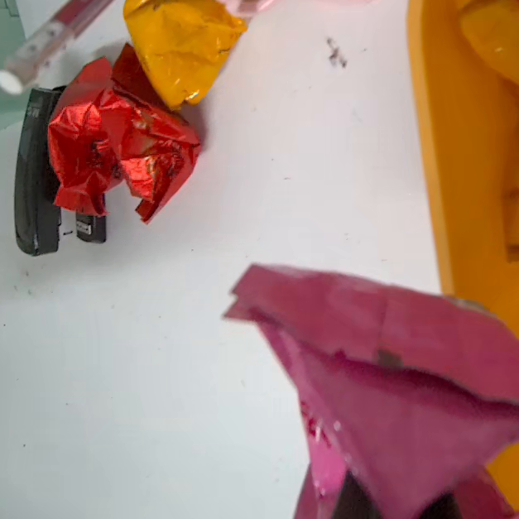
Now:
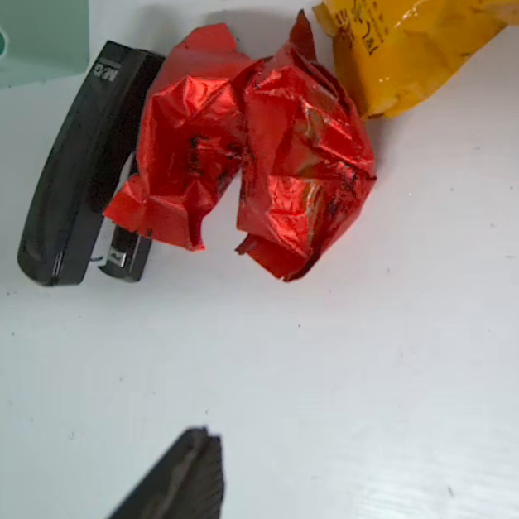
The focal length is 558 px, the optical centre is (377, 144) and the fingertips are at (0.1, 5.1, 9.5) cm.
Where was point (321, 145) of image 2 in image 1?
[153, 132]
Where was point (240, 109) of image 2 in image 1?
[104, 120]
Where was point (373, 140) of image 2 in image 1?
[195, 118]
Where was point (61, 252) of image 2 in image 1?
[35, 231]
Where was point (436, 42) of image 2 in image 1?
[189, 52]
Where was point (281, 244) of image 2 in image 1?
[148, 200]
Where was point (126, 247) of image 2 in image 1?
[89, 220]
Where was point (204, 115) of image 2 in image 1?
[87, 128]
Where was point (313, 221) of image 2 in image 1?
[155, 182]
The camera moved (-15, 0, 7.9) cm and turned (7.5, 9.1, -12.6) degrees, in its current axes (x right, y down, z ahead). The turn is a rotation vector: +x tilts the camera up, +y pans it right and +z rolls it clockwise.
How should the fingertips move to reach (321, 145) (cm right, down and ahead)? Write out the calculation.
In image 1: (153, 132)
Lens distortion: small
Without the rotation = (153, 132) rotated by (-7.5, -9.1, 12.6) degrees = (43, 144)
Shift in x = 43 - 321 = -278 px
Pixels from centre = 43 - 377 = -334 px
Depth = (focal length * move right - pixels from centre * move ahead) / shift = (558 * (-15) - (-334) * 7.9) / (-278) = (-8370 - (-2638.6)) / (-278) = -5731.4 / (-278) = 20.6 cm
Right of the camera = (x - centre x) * depth / focal length = (321 - 377) * 20.6 / 558 = -2.1 cm
Down from the camera = (y - centre y) * depth / focal length = (145 - 144) * 20.6 / 558 = 0.0 cm
From the fingertips = (right, down, depth) - fingertips = (-2.1, 0.0, 20.6) - (0.1, 5.1, 9.5) = (-2.2, -5.1, 11.1) cm
Would the fingertips close on that exact spot? no
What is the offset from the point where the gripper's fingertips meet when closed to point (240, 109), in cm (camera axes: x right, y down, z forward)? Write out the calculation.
In image 1: (104, 120)
Lens distortion: small
Without the rotation = (104, 120) rotated by (-7.5, -9.1, 12.6) degrees = (-9, 119)
Shift in x = -9 - 240 = -249 px
Pixels from centre = -9 - 377 = -386 px
Depth = (focal length * move right - pixels from centre * move ahead) / shift = (558 * (-15) - (-386) * 7.9) / (-249) = (-8370 - (-3049.4)) / (-249) = -5320.6 / (-249) = 21.4 cm
Right of the camera = (x - centre x) * depth / focal length = (240 - 377) * 21.4 / 558 = -5.3 cm
Down from the camera = (y - centre y) * depth / focal length = (109 - 144) * 21.4 / 558 = -1.3 cm
From the fingertips = (right, down, depth) - fingertips = (-5.3, -1.3, 21.4) - (0.1, 5.1, 9.5) = (-5.4, -6.4, 11.9) cm
Would the fingertips close on that exact spot? no
